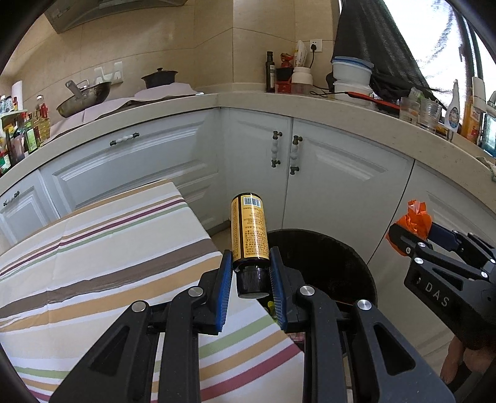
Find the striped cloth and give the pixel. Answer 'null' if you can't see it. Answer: (x=93, y=263)
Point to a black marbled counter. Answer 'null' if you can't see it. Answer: null
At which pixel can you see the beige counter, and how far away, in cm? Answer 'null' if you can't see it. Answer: (x=356, y=118), 31 cm
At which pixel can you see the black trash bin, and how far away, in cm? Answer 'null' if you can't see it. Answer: (x=341, y=257), 35 cm
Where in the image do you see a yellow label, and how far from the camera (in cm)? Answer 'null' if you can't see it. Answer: (x=250, y=229), 12 cm
